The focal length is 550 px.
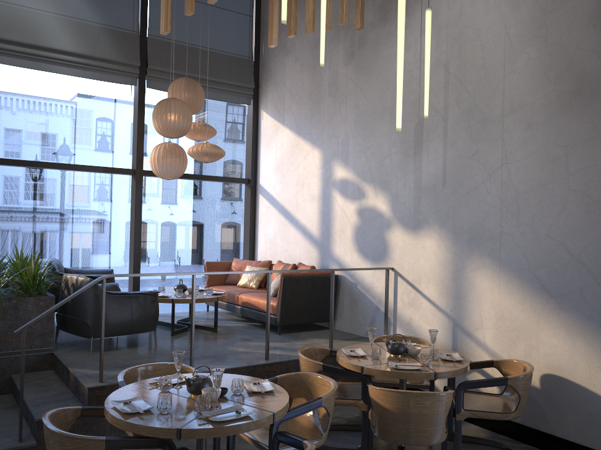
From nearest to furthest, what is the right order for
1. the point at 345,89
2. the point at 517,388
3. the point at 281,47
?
1. the point at 517,388
2. the point at 345,89
3. the point at 281,47

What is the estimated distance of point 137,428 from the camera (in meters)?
2.87

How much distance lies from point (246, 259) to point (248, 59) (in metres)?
3.15

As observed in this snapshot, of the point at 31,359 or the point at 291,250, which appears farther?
the point at 291,250

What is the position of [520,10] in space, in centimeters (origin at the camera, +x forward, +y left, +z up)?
(486, -196, 191)

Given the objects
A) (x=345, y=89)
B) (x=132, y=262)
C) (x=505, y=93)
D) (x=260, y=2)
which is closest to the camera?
(x=505, y=93)

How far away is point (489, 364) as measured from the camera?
184 inches

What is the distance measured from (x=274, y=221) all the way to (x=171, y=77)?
255 centimetres

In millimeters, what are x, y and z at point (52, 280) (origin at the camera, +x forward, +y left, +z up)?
(6345, 2856, -644)

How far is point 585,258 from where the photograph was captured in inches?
170

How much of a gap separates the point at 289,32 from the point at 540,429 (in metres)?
4.50

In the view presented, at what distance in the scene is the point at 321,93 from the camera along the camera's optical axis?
732cm

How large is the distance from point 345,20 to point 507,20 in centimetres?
188

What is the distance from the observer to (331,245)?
7058 mm

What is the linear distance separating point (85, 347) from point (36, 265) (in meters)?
0.96

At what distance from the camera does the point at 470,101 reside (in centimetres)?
529

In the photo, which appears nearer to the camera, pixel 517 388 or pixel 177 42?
pixel 517 388

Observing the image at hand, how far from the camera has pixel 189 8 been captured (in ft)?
16.8

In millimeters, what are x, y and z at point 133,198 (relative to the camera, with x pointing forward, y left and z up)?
(7714, 2341, 369)

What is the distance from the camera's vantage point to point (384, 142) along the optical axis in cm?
629

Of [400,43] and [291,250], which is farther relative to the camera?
[291,250]

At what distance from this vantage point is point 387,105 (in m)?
6.26

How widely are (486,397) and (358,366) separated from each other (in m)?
1.20
